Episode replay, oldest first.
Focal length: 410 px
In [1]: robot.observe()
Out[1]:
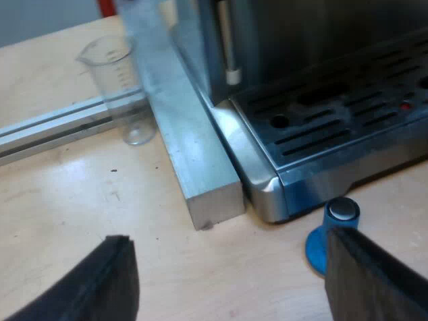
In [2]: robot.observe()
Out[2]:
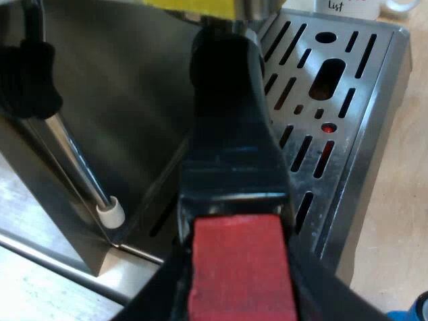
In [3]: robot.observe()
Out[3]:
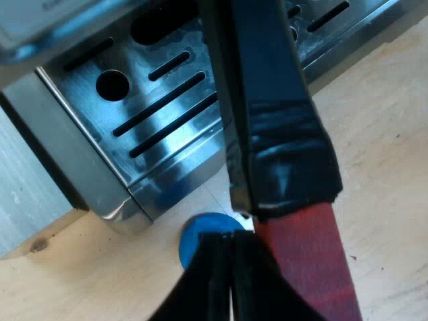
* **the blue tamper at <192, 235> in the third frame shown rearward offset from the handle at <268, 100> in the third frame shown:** 0.19 metres
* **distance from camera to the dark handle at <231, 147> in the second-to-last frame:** 0.11 metres
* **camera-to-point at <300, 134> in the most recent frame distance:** 0.11 metres
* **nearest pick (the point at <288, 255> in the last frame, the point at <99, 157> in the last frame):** The point at <288, 255> in the last frame
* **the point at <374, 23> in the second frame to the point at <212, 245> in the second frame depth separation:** 0.29 metres
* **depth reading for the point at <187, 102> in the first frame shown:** 0.44 metres
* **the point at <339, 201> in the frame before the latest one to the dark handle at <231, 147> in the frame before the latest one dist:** 0.17 metres
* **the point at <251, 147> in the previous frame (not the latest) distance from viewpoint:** 0.11 metres
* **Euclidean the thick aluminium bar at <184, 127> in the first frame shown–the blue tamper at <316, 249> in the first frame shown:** 0.17 metres
